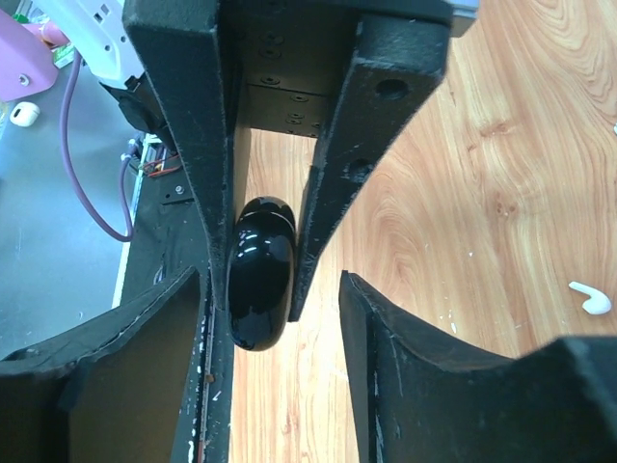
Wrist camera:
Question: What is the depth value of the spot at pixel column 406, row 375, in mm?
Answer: about 71mm

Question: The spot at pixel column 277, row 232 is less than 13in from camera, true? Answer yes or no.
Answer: yes

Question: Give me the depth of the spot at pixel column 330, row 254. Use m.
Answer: about 0.432m

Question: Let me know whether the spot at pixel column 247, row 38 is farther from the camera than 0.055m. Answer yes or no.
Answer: yes

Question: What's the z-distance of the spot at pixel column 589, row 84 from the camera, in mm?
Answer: about 423mm

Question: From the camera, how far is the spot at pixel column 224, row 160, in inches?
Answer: about 4.8in

